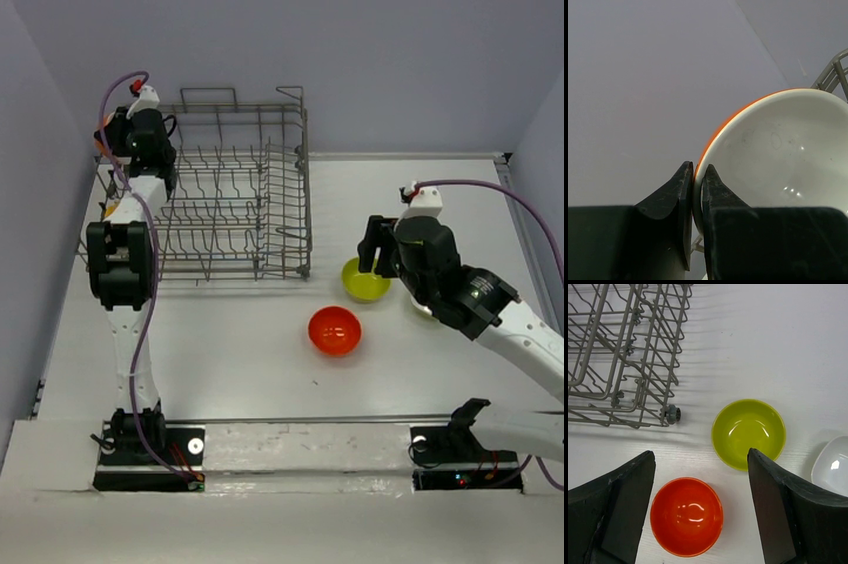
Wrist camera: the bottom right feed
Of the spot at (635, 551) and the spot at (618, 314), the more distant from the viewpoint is the spot at (618, 314).
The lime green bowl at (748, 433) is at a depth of 396 mm.
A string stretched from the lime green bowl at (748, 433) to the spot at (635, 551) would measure 308 mm.
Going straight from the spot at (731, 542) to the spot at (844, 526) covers 362 mm.
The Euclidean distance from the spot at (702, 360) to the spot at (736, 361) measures 67 mm.
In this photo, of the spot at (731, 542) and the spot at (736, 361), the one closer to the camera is the spot at (731, 542).
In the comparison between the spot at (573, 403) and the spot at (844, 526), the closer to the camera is the spot at (844, 526).
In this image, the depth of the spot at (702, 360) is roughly 455 mm.
